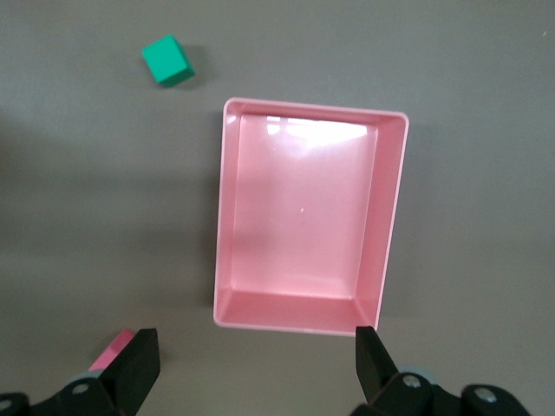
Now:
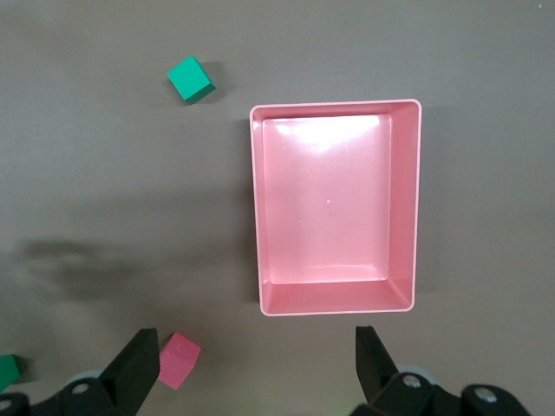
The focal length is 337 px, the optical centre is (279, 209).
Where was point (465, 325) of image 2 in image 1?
[428, 354]
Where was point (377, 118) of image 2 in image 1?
[363, 128]
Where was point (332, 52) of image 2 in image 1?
[324, 52]
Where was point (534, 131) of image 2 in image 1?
[522, 163]
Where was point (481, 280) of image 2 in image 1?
[450, 310]
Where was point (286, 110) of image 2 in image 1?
[266, 107]
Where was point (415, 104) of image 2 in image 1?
[403, 119]
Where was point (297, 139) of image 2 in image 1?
[277, 139]
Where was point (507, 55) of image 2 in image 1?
[504, 81]
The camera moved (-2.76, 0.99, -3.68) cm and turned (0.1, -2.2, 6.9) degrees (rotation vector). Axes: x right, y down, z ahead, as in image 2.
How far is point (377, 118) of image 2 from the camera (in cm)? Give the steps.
In image 1: (363, 128)
Lens distortion: small
Without the rotation = (363, 128) rotated by (-0.1, 2.2, -6.9) degrees = (366, 117)
Shift in x = 366 - 377 = -11 px
Pixels from centre = 366 - 279 = 87 px
Depth = (focal length * move right - pixels from centre * move ahead) / shift = (337 * (-2.76) - 87 * (-3.68)) / (-11) = (-930.12 - (-320.16)) / (-11) = -609.96 / (-11) = 55.5 cm
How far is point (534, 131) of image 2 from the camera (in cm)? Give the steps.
In image 1: (522, 163)
Lens distortion: small
Without the rotation = (522, 163) rotated by (-0.1, 2.2, -6.9) degrees = (535, 132)
Shift in x = 535 - 534 = 1 px, too small to triangulate
Depth: about 56.3 cm
